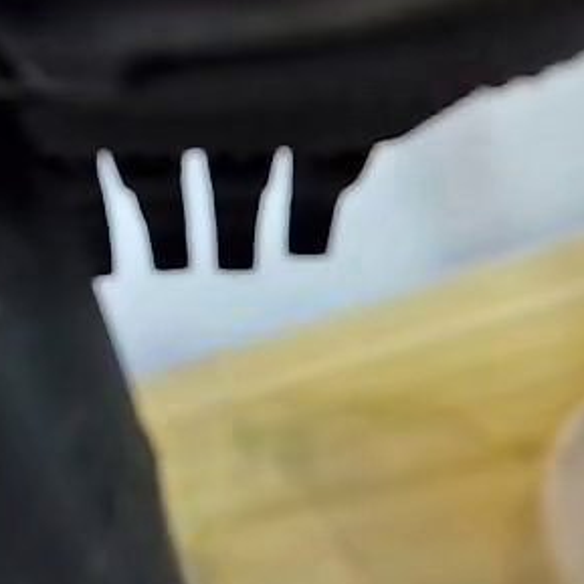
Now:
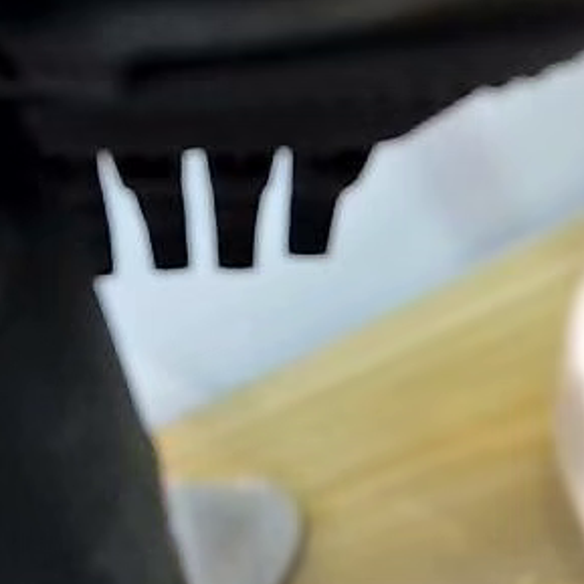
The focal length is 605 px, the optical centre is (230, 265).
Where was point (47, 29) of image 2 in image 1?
on the gripper
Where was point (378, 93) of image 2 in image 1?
on the gripper
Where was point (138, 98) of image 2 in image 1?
on the gripper
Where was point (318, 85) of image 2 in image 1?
on the gripper
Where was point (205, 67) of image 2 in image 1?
on the gripper
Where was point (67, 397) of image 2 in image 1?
on the gripper
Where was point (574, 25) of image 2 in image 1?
on the gripper
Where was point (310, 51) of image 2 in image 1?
on the gripper
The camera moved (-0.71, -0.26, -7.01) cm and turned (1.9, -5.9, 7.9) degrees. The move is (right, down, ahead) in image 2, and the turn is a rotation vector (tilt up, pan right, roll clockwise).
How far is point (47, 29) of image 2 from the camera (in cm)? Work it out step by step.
Same point in image 1: it moves with the camera, so can't triangulate
Depth by eye ≈ 5.2 cm
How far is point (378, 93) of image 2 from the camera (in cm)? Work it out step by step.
Same point in image 1: it moves with the camera, so can't triangulate
Depth by eye ≈ 5.9 cm
